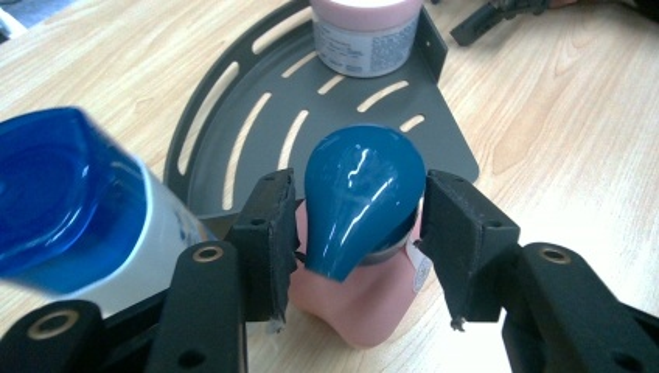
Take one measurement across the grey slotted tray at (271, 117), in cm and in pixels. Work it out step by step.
Real size ~ 21.5 cm
Opposite edges: (180, 118), (436, 84)
Apparent size = sqrt((436 - 180)**2 + (118 - 84)**2) = 258 px
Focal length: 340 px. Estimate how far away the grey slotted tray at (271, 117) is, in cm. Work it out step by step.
Depth = focal length * real size / apparent size = 340 * 21.5 / 258 = 28.3 cm
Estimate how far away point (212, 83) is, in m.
0.270
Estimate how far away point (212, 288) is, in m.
0.062
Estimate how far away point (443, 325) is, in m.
0.209
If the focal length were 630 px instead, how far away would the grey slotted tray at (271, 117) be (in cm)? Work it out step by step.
Depth = focal length * real size / apparent size = 630 * 21.5 / 258 = 52.5 cm
